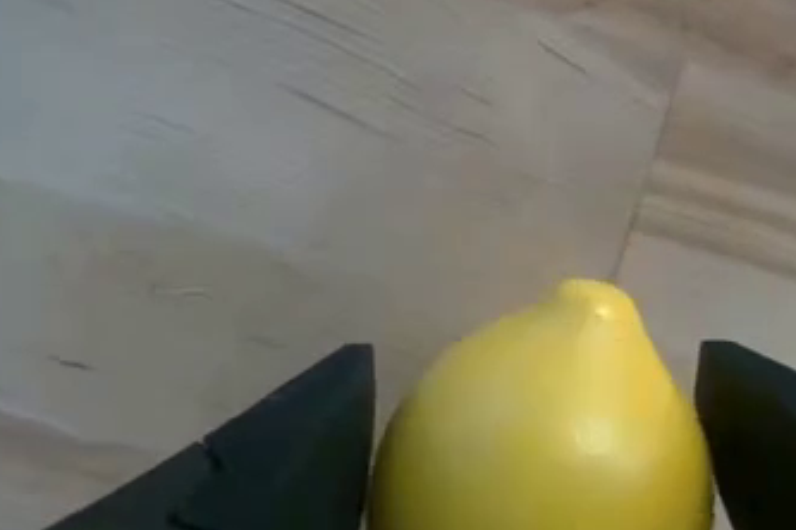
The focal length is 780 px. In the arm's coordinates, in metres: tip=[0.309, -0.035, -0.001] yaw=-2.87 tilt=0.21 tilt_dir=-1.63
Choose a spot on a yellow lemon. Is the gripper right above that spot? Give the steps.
Yellow lemon: pixel (539, 476)
Going straight down, the gripper lands at: (552, 370)
Gap right in the image ~ -0.006 m
Gap up in the image ~ -0.003 m
Image right, in the arm's axes = (cos(yaw), sin(yaw)) = (cos(-2.87), sin(-2.87)) = (-0.963, -0.268)
Image up, in the arm's axes = (-sin(yaw), cos(yaw)) = (0.268, -0.963)
Move = gap right * image right + gap up * image up = -0.006 * (-0.963, -0.268) + (-0.003) * (0.268, -0.963) = (0.005, 0.004) m
Goal = tip + move = (0.309, -0.035) + (0.005, 0.004) = (0.314, -0.031) m
Length of the move = sqrt(0.005**2 + 0.004**2) = 0.006 m
Lined up (within 0.02 m)? 0.006 < 0.02, so yes
